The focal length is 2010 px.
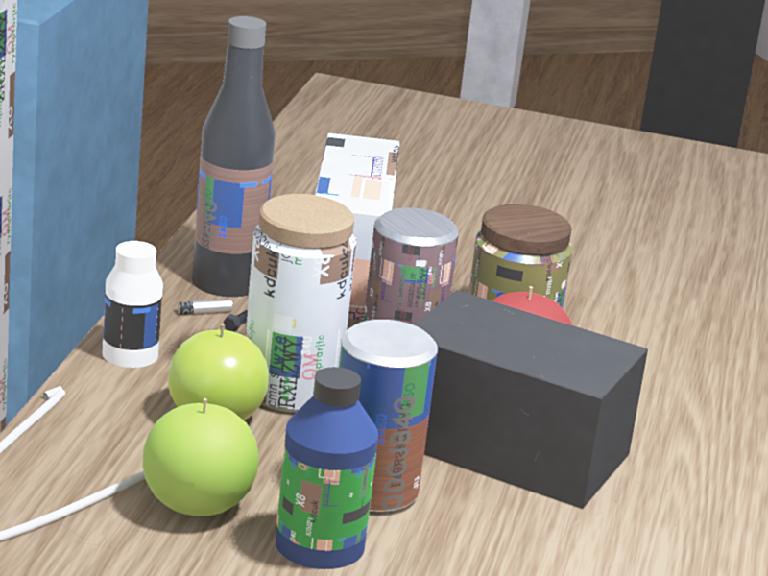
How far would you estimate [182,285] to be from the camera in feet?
5.572

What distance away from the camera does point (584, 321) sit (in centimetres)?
171.7

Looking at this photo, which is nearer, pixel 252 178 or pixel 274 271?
pixel 274 271

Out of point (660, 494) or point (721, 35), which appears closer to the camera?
point (660, 494)

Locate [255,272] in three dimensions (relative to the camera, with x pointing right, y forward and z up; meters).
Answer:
(-0.095, 1.487, 0.012)

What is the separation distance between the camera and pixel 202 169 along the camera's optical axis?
5.437ft

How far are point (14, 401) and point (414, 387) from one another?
153.6cm

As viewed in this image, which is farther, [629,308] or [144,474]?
[629,308]

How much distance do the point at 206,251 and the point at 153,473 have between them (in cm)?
36.3

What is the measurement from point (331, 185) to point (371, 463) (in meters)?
0.414

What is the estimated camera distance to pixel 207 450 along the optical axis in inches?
52.59

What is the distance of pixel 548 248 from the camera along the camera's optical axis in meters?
1.613

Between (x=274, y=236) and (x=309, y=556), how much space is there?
0.255 meters

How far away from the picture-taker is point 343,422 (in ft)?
4.261

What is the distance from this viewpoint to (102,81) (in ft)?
9.332

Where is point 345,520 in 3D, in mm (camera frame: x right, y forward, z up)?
(-25, 1320, -153)

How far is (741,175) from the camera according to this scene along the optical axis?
207.0 cm
